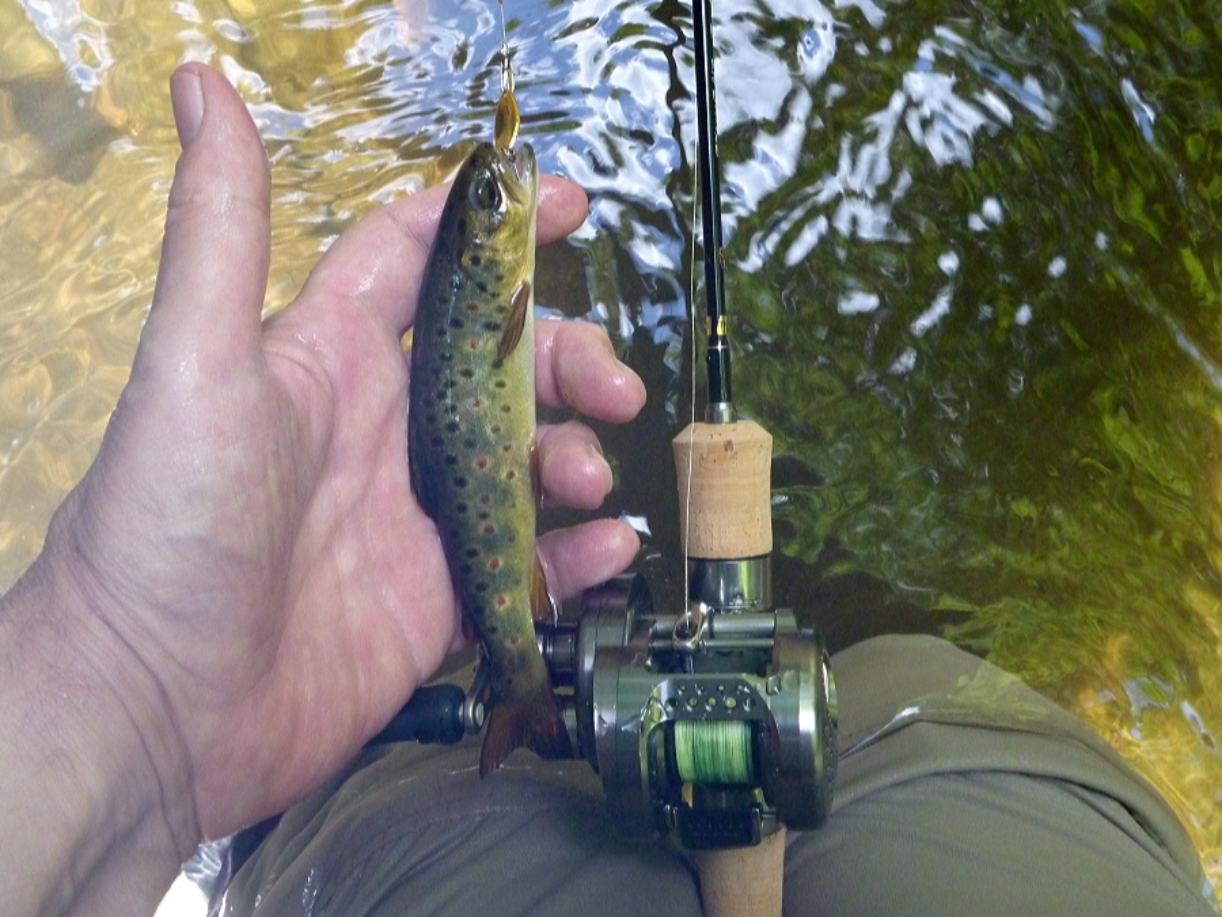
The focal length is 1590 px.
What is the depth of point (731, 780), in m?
0.329
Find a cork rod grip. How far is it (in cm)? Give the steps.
Location: (724, 489)
Endpoints: (721, 424), (728, 559)
Size in the image = sqrt((728 - 721)^2 + (559 - 424)^2) = 135 px
True size ≈ 3.1 cm
Depth = focal length * true size / size in the image = 1590 * 3.1 / 135 = 36.5 cm
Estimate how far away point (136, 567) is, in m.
0.329
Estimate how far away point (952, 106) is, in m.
0.469
